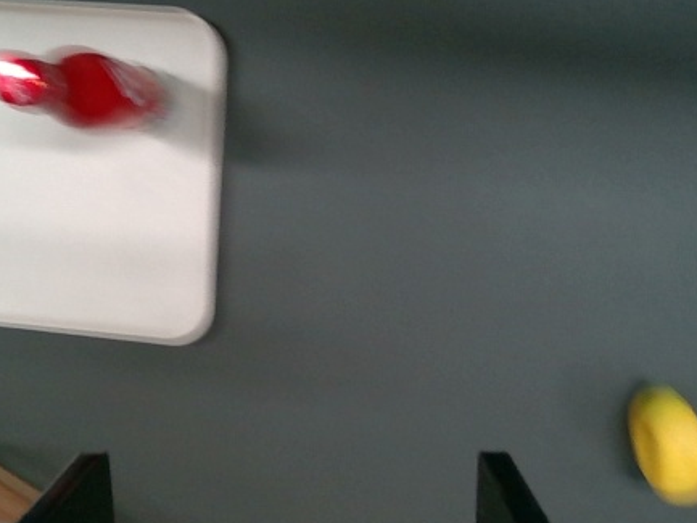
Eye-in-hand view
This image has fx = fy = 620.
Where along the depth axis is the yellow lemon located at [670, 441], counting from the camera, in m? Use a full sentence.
The depth of the yellow lemon located at [670, 441] is 0.48 m.

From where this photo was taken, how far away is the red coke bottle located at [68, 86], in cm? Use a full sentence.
The red coke bottle located at [68, 86] is at a depth of 36 cm.

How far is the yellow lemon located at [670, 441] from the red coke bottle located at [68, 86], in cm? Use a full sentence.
The straight-line distance between the yellow lemon located at [670, 441] and the red coke bottle located at [68, 86] is 49 cm.

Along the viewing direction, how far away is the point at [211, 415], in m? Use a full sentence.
Looking through the camera, the point at [211, 415] is about 0.54 m away.

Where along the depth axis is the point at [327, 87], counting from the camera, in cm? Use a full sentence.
In this image, the depth of the point at [327, 87] is roughly 49 cm.

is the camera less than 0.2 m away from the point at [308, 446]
No.

